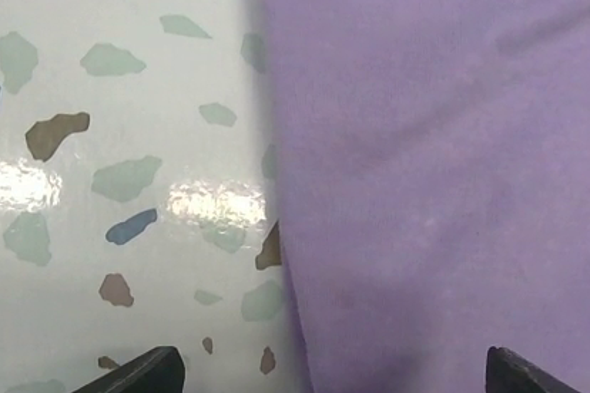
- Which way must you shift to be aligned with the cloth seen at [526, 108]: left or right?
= right
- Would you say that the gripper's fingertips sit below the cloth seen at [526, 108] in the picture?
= yes
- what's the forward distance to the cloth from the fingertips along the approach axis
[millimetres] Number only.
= 112
